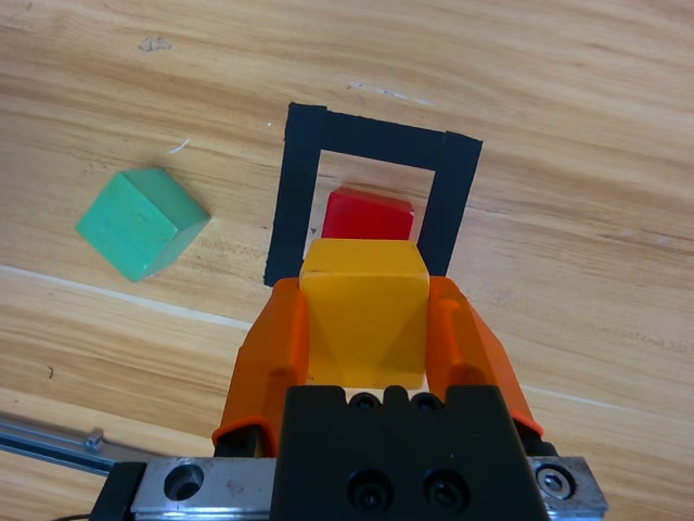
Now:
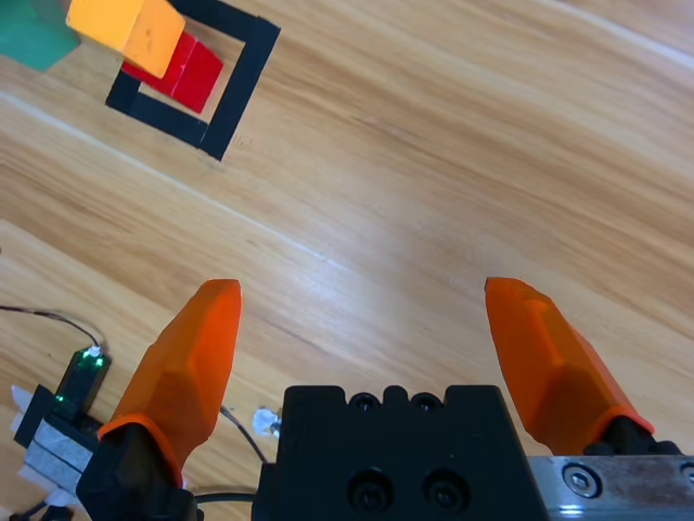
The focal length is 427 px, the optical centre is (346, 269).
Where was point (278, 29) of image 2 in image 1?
[478, 143]
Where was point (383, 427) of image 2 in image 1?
on the gripper
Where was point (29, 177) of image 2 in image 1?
[194, 382]
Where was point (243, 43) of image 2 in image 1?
[432, 173]
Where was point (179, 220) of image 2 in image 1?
hidden
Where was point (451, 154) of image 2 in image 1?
out of view
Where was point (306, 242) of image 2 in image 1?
[559, 388]
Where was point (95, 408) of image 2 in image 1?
out of view
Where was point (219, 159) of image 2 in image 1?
hidden
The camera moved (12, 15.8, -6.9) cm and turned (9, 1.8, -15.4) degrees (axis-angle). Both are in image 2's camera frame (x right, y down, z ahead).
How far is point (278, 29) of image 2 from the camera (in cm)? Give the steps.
Same point in image 1: (478, 143)
Lens distortion: small
Corrected for the turn = (478, 143) rotated by (-9, -1.8, 15.4) degrees = (479, 249)
Shift in y = 249 − 29 = 220 px
Pixels from centre = 249 − 269 = -20 px
Depth = (focal length × move down − pixels from centre × move ahead) / shift = (427 × 15.8 − (-20) × (-6.9)) / 220 = (6746.6 − 138) / 220 = 6608.6 / 220 = 30.0 cm
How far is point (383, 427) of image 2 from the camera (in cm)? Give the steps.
Same point in image 1: it moves with the camera, so can't triangulate
Estimated depth ≈ 7.5 cm
